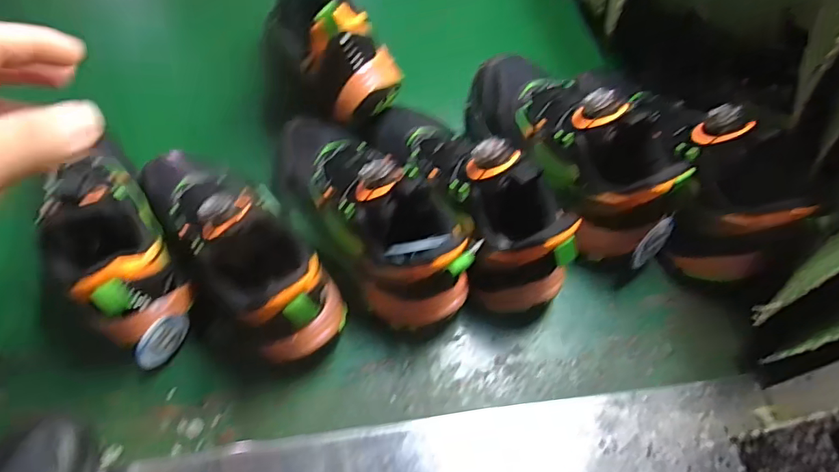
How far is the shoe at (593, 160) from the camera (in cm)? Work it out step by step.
Opposite edges: (487, 60), (660, 246)
Real span across the view ≈ 24.6 cm
Span in pixels = sqrt((660 - 487)^2 + (246 - 60)^2) = 254 px
Focal length ≈ 490 px
Distance from the camera = focal length * real span / span in pixels = 490 * 24.6 / 254 = 47.5 cm
